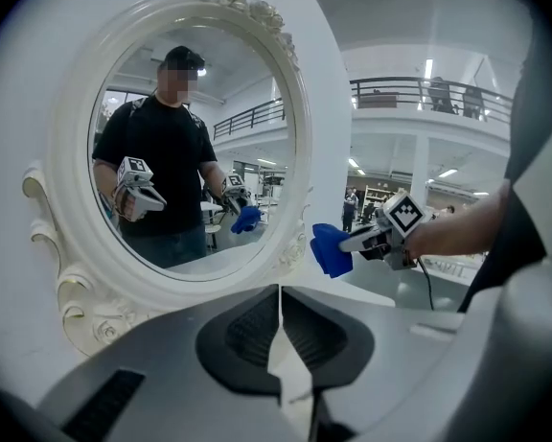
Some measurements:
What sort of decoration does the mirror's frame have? Carved scrolls and raised ornament
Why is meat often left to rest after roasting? So it keeps more of its juices
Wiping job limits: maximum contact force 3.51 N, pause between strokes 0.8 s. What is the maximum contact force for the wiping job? 3.51 N
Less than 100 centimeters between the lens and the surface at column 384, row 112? no
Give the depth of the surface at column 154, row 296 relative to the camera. 17.2 centimeters
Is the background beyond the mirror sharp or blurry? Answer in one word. Blurry
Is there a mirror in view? Yes, there is an oval mirror in view.
